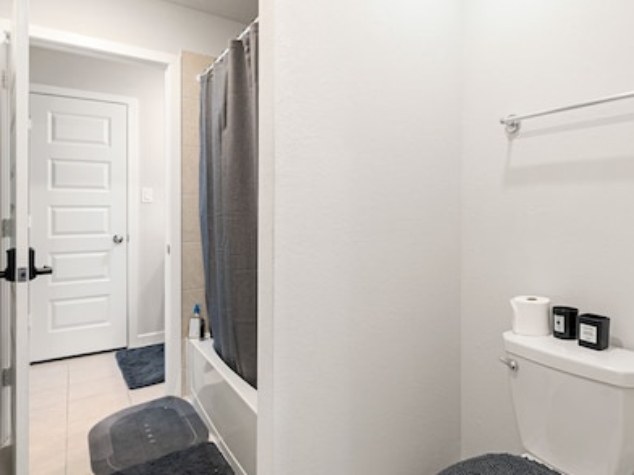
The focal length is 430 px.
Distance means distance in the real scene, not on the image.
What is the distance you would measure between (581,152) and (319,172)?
2.71 feet

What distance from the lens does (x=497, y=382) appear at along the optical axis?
1.55 meters

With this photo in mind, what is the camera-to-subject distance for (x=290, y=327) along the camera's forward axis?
1.32 m

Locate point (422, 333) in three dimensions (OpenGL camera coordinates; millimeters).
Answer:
(399, -352, -1578)

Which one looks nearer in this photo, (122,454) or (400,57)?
(400,57)

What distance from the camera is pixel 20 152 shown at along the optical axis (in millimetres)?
1766

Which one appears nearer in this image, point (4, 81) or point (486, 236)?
point (486, 236)

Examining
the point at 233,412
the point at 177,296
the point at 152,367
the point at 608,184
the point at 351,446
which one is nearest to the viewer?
the point at 608,184

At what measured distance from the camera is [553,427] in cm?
117

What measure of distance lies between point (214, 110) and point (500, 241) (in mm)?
1576

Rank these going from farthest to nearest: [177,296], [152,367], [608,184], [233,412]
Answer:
1. [152,367]
2. [177,296]
3. [233,412]
4. [608,184]

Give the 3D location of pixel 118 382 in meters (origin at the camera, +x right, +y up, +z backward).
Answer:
(-1.27, -0.95, -3.25)

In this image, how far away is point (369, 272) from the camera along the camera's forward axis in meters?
1.45

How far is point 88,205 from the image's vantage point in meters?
3.79

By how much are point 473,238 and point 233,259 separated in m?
1.07

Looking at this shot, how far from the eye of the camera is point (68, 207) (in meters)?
3.72

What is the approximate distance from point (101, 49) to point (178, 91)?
0.42m

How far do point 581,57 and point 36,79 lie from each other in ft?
12.1

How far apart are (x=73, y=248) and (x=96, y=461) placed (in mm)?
1986

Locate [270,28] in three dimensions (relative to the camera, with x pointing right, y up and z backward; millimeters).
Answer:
(-122, 603, -1256)

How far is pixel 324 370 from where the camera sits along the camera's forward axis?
1381 mm

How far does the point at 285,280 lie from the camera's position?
1310 mm

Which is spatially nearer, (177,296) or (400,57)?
(400,57)
